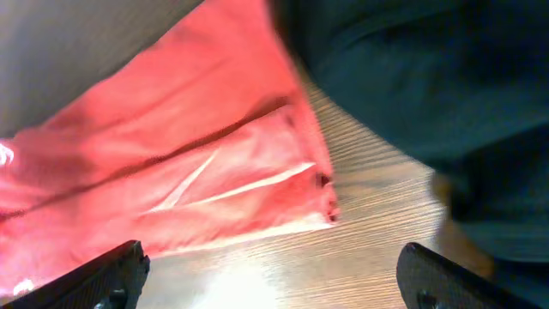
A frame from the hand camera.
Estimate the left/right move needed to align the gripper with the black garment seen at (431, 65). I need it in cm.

About 8.0 cm right.

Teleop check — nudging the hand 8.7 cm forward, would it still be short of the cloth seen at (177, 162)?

Yes

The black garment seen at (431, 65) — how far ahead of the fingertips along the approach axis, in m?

Estimated 0.074 m.

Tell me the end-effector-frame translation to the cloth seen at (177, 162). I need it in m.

You'd move 0.086 m left, 0.041 m down and 0.153 m forward.

